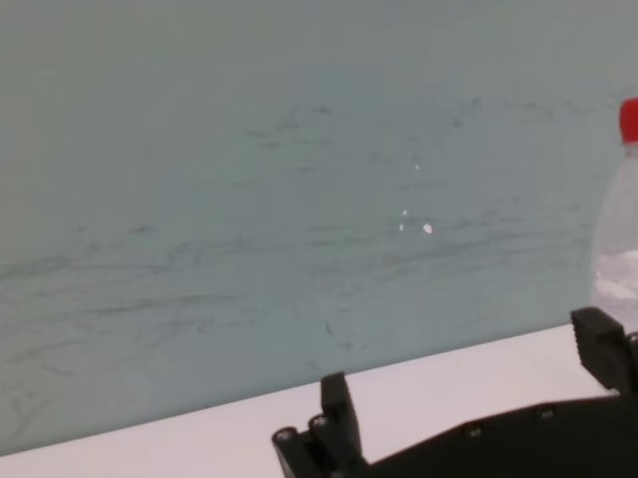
Measured from the camera, the point at 522,236 sits behind the point at 18,415 by 0.106 metres.
The actual distance between the point at 18,415 and the point at 336,247 is close to 0.292 metres.
The point at 15,267 has a depth from the camera of 0.460 metres.
The point at 519,141 sits 0.567 metres from the camera.
